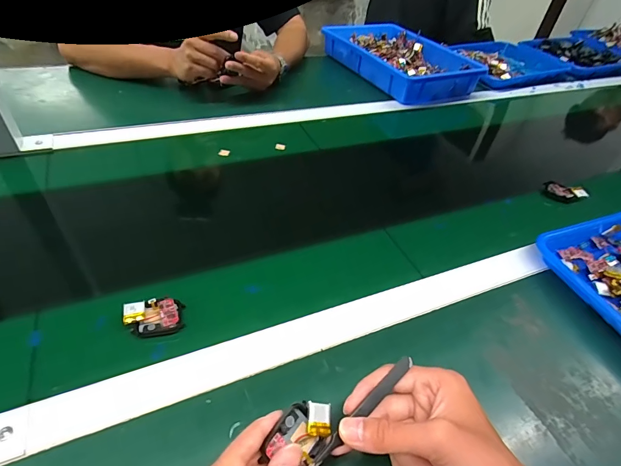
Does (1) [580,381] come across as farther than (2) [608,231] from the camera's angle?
No

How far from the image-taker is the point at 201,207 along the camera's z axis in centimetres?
115.6

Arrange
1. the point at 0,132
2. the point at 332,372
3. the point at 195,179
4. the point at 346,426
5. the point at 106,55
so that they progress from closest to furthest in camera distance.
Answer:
the point at 346,426
the point at 332,372
the point at 0,132
the point at 106,55
the point at 195,179

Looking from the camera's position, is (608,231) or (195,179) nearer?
(608,231)

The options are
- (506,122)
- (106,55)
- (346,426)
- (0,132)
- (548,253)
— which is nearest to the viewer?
(346,426)

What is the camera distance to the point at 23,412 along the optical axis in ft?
0.963

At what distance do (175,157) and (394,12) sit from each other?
829mm

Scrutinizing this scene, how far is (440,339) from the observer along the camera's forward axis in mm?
383

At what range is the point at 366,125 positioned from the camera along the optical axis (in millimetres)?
822

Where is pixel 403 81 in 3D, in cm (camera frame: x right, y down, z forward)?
(19.5, -31.7, 76.5)

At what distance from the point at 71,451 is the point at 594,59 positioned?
148.2 cm

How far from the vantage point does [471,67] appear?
830 millimetres

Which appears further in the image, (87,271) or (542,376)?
(87,271)

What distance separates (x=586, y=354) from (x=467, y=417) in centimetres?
23.6

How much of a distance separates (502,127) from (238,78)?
2188 millimetres

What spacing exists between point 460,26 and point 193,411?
48.78 inches

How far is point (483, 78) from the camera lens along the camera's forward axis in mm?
885

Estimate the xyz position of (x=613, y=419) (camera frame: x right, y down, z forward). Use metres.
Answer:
(0.284, 0.175, 0.343)

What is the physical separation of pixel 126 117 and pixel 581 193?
2.613ft

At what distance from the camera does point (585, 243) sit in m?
0.500

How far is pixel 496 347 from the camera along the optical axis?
382 mm

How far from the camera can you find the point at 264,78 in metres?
0.708

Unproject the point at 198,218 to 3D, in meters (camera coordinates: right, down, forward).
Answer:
(-0.356, -0.046, 1.161)
